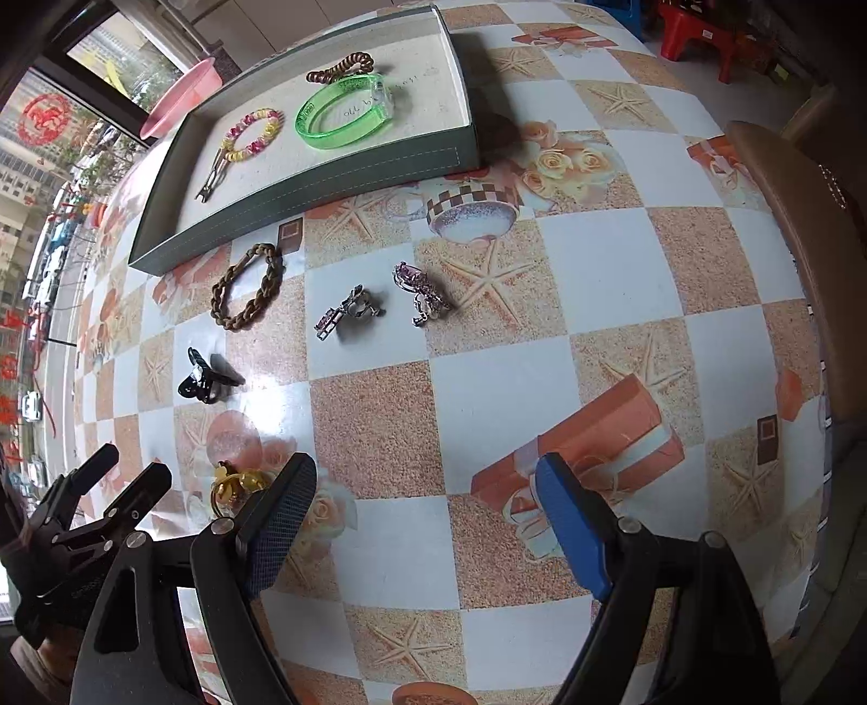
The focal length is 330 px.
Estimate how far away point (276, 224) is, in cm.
19.2
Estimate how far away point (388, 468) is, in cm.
15.4
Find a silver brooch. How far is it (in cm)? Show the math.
Pixel: (432, 304)
Edges: (396, 265), (435, 318)
Apparent size = √((435 - 396)² + (318 - 265)²) = 66 px
Physical size ≈ 3.1 cm
Distance = focal length · physical size / apparent size = 330 · 3.1 / 66 = 15.5 cm
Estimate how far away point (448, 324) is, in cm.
15.6
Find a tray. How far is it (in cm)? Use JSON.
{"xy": [428, 138], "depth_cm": 13.5}
